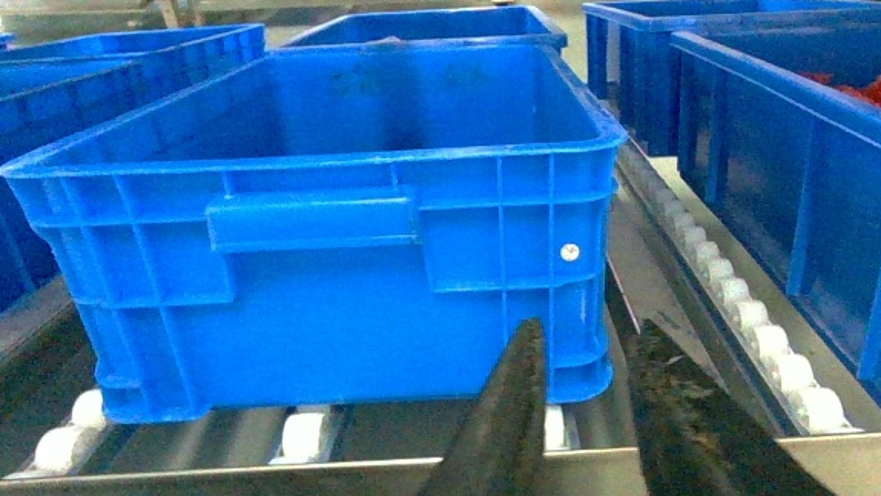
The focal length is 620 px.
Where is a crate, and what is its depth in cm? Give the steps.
Position in the image: (309, 260)
Edge pixels: (34, 230), (610, 202)
Size in the image = √((610 − 34)² + (230 − 202)²) = 577 px
True size ≈ 30.1 cm
Distance from the camera = focal length × true size ÷ size in the image = 620 × 30.1 ÷ 577 = 32.3 cm
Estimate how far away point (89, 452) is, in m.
0.389
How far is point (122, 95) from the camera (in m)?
0.696
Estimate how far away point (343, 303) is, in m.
0.334
